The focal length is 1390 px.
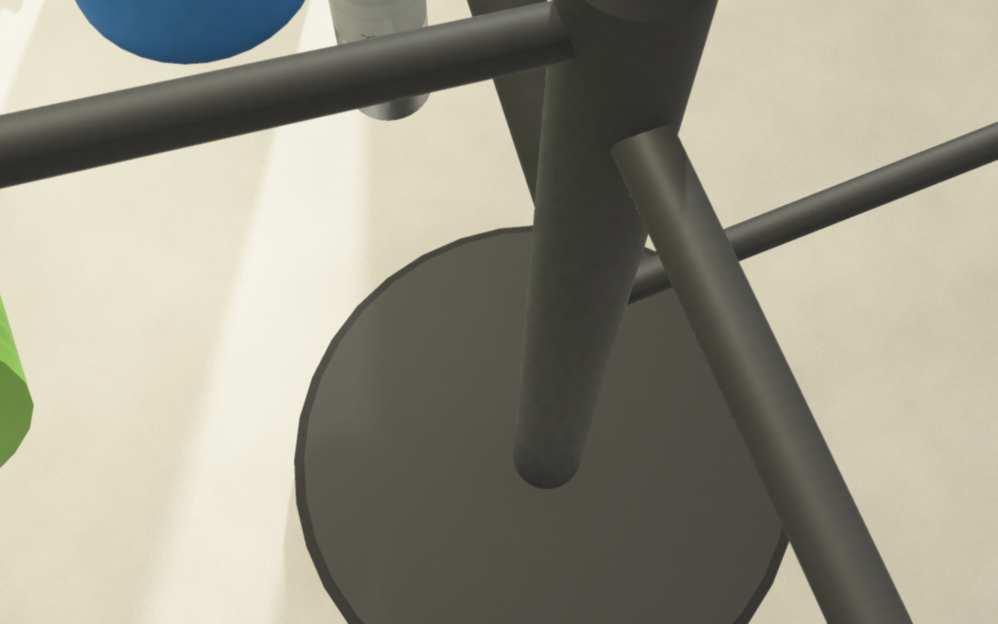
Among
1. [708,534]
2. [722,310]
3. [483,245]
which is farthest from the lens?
[483,245]

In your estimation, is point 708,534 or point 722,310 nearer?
point 722,310

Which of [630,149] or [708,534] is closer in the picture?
[630,149]

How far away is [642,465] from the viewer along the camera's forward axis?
35.4 centimetres

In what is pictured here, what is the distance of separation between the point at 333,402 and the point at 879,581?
9.20 inches

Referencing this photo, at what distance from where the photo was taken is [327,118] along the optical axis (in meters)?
0.399

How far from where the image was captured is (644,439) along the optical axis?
1.167 ft

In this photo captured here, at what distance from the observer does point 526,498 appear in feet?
1.150

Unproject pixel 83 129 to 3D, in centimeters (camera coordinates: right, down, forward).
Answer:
(-3.8, -1.7, 12.8)

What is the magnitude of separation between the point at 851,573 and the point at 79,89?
1.047 feet

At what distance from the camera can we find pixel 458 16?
16.15 inches

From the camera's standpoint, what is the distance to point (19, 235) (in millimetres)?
387

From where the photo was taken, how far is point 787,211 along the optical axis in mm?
239

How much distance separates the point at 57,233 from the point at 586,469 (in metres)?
0.162

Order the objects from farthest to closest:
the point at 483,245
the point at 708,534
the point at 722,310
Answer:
1. the point at 483,245
2. the point at 708,534
3. the point at 722,310

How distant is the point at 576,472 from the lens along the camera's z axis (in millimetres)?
353

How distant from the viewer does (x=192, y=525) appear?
0.362 m

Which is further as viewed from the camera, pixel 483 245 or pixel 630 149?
pixel 483 245

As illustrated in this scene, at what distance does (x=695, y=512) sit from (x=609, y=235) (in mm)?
177

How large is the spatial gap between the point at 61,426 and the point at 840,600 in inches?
10.86

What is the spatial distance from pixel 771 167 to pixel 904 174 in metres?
0.158

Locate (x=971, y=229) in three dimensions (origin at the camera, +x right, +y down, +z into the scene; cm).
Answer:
(13.3, -2.3, 39.0)

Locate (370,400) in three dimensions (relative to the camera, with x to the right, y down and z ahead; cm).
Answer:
(-3.3, 2.3, 35.8)
